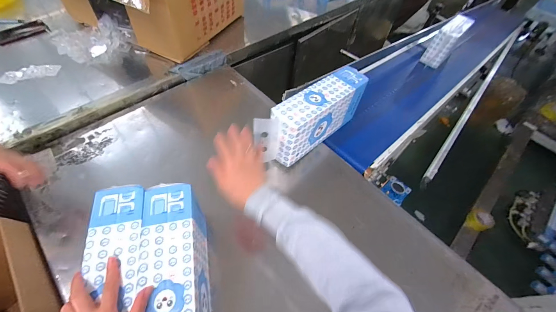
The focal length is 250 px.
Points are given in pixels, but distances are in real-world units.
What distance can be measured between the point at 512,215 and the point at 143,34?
208.6cm

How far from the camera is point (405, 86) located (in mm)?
1056

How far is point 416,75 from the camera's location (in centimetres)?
112.5

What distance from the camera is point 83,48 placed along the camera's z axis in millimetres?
915

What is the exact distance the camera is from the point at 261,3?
1.305 meters

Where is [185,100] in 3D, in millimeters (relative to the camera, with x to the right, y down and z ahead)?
(-342, -206, 906)

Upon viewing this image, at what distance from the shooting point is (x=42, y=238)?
56.3 cm

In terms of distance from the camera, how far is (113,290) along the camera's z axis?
1.235ft

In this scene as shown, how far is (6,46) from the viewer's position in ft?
3.038

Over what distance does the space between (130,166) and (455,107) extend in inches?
89.23

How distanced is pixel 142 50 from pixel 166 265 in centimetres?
85.6

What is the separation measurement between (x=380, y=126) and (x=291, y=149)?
0.417m

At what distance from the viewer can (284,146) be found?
63.4cm

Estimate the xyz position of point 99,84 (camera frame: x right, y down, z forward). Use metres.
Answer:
(-0.648, -0.260, 0.892)

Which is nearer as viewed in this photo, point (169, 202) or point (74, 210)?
point (169, 202)

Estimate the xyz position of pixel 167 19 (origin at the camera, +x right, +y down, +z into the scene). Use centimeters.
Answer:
(-34.2, -42.5, 76.3)

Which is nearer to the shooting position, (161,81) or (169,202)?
(169,202)

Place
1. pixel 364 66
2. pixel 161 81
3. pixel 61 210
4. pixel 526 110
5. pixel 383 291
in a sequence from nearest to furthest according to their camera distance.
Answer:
pixel 383 291, pixel 61 210, pixel 161 81, pixel 364 66, pixel 526 110

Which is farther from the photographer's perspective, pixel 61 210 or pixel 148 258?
pixel 61 210

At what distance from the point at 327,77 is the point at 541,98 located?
205.5 centimetres

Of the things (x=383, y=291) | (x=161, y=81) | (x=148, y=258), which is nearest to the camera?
(x=383, y=291)

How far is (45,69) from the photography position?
2.796ft

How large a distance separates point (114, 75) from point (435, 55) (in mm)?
1380
